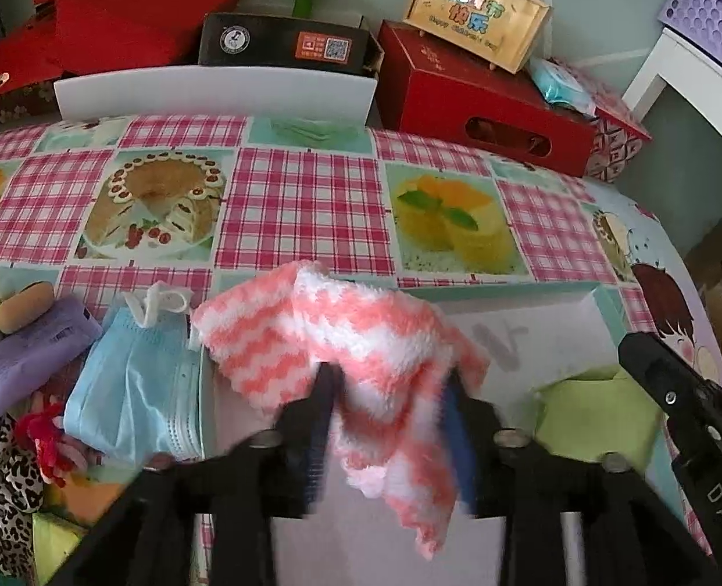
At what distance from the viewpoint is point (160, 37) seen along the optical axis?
261mm

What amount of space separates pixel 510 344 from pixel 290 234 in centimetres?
17.5

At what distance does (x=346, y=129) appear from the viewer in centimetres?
32.3

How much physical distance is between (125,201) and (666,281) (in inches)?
22.80

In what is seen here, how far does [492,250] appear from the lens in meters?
0.284

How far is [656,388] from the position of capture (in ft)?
0.348

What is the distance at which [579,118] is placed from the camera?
44.3 centimetres

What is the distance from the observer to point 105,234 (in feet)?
0.702

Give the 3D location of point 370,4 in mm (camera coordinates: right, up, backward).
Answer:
(8, 511, -481)

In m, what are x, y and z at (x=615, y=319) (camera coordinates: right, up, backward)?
(0.212, -0.024, -0.244)

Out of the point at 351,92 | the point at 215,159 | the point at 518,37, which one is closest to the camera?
the point at 215,159

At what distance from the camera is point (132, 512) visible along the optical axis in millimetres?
52

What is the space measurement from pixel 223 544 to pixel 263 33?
1.312ft

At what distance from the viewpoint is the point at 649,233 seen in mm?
376

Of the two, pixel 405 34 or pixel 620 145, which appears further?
pixel 620 145

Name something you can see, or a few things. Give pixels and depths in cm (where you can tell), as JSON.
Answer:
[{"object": "yellow case", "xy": [477, 13], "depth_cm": 38.8}, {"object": "white shallow box", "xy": [571, 312], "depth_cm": 26.3}, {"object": "purple pack", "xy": [31, 351]}, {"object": "blue face mask", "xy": [135, 387], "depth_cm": 14.9}, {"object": "fluffy pink-and-white sock", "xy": [361, 347], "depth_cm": 12.1}]

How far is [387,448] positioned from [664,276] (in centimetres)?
43.4

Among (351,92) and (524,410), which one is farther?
(351,92)
